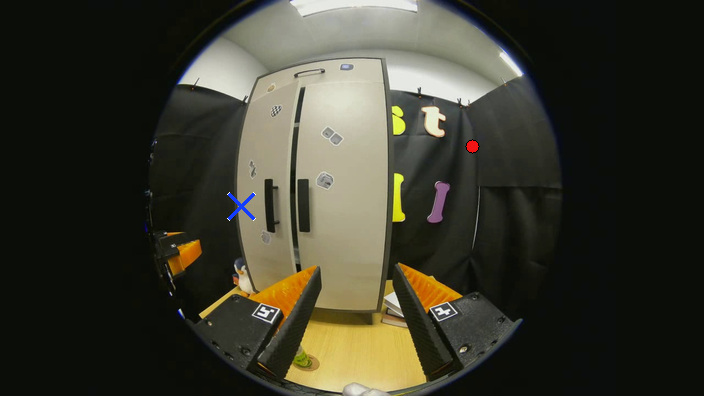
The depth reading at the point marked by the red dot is 90.1 centimetres.
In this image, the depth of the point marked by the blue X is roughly 44.6 centimetres.
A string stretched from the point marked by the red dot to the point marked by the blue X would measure 146.5 centimetres.
